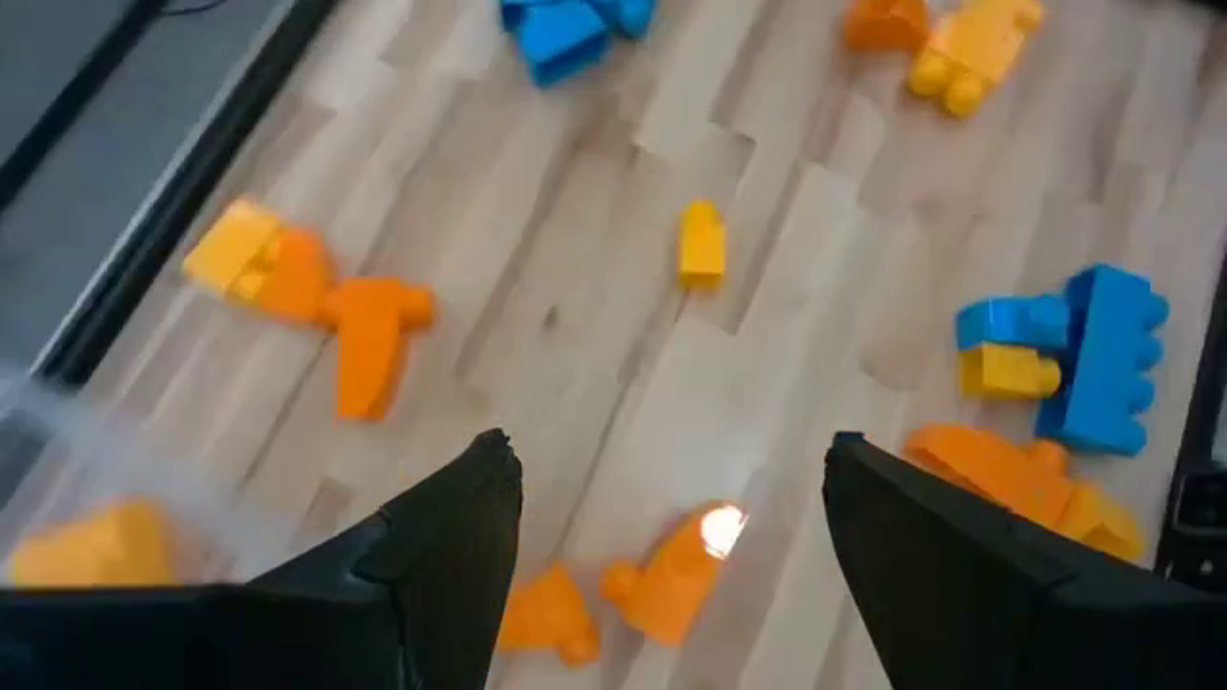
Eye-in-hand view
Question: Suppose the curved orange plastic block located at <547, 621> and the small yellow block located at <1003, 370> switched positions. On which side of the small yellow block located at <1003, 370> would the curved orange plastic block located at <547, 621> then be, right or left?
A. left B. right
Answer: B. right

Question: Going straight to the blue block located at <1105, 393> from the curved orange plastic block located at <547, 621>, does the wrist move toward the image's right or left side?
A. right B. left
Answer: A. right

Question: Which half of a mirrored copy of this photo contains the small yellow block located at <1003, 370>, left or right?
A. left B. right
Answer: A. left

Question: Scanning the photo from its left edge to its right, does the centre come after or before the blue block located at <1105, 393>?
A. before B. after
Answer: A. before

